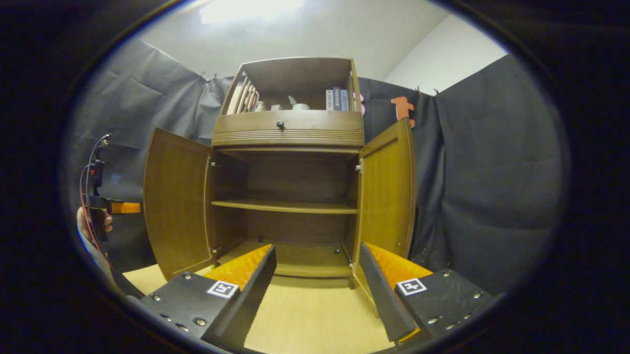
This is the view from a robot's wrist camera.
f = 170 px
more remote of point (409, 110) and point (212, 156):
point (409, 110)
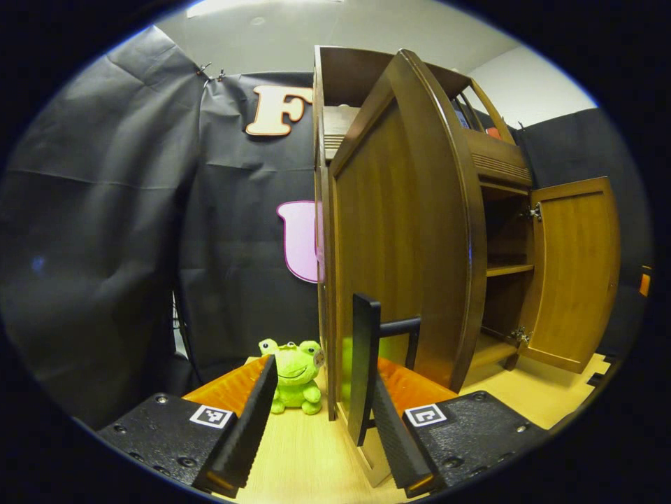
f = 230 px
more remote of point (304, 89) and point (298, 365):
point (304, 89)
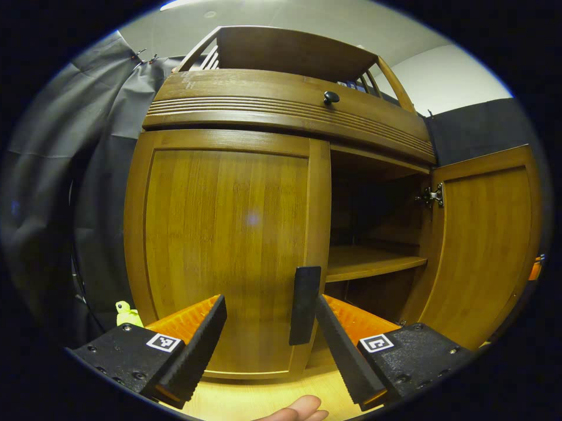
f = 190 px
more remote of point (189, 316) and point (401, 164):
point (401, 164)
